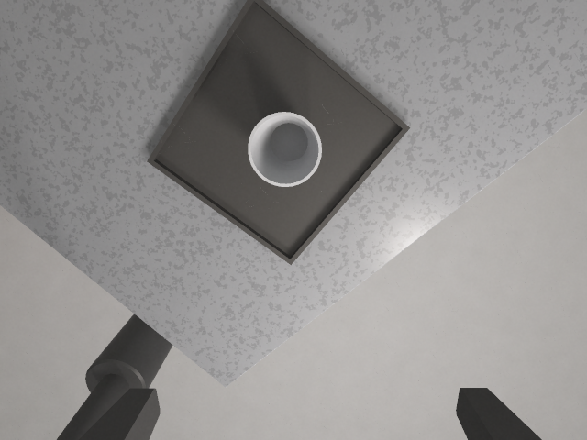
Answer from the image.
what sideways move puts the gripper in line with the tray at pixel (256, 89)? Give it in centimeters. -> 5.2 cm left
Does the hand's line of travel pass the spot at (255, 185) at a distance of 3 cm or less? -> Nope
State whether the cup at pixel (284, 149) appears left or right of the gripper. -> Left
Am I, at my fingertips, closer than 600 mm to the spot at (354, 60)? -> Yep
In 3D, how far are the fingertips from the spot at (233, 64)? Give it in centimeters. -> About 35.6 cm
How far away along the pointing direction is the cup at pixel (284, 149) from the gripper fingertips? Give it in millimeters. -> About 323 mm
